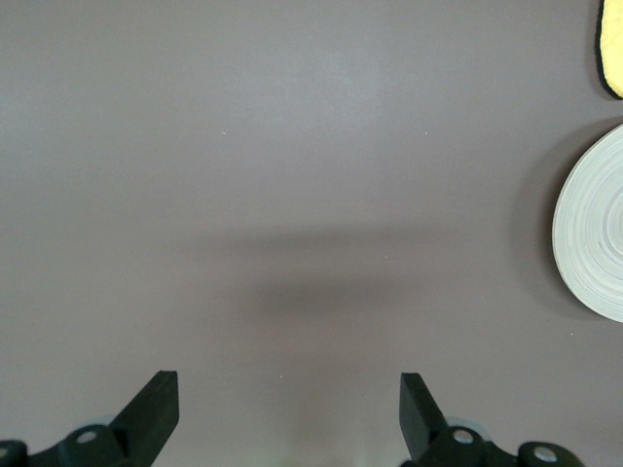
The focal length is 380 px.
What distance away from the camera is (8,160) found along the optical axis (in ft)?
1.77

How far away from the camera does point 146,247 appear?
56.2 centimetres

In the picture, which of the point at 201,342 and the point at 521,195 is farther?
the point at 201,342

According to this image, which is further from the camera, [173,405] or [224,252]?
[224,252]

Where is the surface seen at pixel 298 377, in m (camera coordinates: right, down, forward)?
(-0.026, 0.224, 0.601)

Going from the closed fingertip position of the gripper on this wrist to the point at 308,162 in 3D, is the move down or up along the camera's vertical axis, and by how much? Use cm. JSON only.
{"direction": "up", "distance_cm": 16.6}

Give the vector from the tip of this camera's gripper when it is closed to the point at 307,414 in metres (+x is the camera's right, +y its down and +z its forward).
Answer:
(-0.002, 0.229, 0.452)

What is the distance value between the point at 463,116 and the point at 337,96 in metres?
0.17

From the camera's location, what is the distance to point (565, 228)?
0.52 meters

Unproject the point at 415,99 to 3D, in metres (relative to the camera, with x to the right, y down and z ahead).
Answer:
(0.135, -0.185, 0.503)

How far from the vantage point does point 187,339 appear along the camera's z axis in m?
0.59

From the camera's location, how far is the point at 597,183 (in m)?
0.51

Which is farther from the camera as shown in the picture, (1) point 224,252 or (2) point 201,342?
(2) point 201,342

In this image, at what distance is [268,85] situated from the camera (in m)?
0.51

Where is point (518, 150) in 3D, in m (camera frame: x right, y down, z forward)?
(0.280, -0.120, 0.514)

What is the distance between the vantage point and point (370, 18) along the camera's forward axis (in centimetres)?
48.3

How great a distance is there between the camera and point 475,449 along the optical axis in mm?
99

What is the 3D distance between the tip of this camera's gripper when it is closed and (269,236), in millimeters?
394

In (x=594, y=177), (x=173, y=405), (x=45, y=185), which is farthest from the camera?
(x=45, y=185)

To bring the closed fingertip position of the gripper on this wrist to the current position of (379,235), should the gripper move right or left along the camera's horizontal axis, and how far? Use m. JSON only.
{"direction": "right", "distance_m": 0.103}

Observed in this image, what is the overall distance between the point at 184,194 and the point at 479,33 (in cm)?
45.1

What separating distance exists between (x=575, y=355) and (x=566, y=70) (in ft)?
1.37

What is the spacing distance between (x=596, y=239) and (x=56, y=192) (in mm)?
777

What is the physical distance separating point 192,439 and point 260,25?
25.64 inches

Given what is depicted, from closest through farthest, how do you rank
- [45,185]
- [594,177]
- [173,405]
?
[173,405] → [594,177] → [45,185]

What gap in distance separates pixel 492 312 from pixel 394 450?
0.932 feet

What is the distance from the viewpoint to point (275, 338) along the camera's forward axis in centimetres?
58.5
